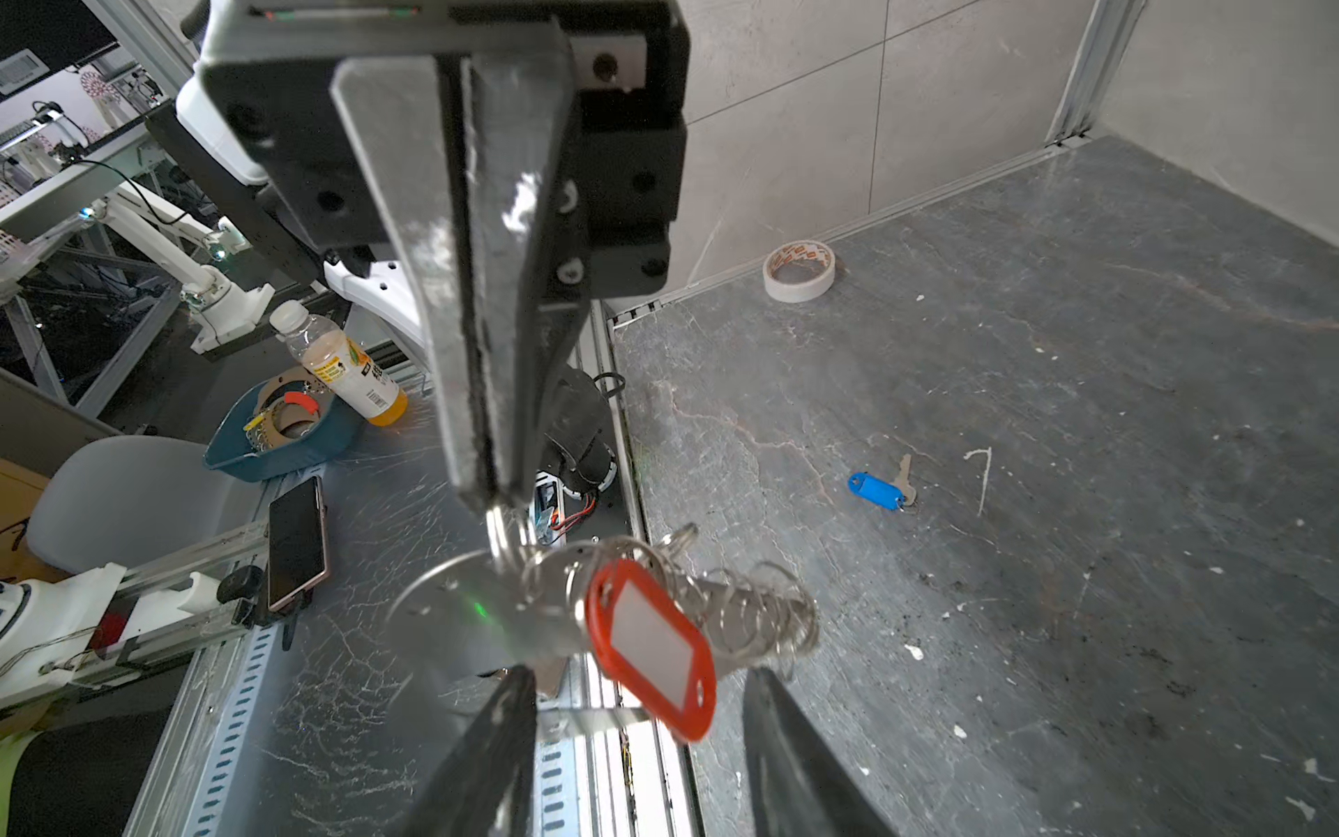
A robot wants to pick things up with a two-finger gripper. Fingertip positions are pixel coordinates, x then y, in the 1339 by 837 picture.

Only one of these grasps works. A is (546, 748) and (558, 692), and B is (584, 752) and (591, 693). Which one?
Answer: B

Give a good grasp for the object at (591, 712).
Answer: [[582, 754], [586, 691]]

